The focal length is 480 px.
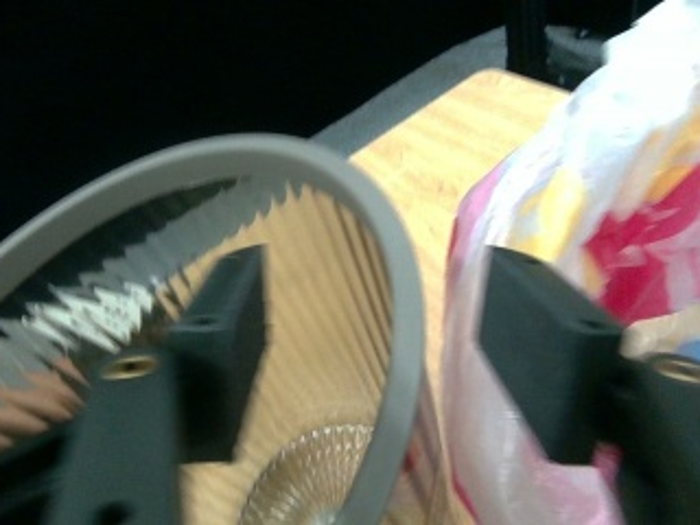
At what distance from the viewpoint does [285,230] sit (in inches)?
7.94

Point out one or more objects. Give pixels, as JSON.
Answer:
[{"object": "grey ring", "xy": [195, 178]}, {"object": "plastic bag", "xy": [655, 197]}]

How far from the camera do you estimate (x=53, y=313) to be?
21.4cm

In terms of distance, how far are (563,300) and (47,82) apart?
106.8 centimetres

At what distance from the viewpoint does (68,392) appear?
0.679ft

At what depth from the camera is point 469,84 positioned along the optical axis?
64.0cm

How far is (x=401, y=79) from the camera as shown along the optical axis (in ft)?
4.760

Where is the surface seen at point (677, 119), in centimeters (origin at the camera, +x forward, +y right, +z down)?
(12.1, 8.1, -3.6)

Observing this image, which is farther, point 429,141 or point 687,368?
point 429,141

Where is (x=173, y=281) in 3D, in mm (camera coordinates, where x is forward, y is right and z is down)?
(221, -83, 9)

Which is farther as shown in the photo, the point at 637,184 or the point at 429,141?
the point at 429,141

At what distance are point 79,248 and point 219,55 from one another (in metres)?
0.971

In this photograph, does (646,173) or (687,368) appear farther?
(646,173)

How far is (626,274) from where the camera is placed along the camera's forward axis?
0.197 meters

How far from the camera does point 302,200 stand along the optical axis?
185 mm

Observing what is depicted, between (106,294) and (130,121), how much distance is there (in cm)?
90.8

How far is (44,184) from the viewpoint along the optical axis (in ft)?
3.080

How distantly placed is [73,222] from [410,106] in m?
1.305
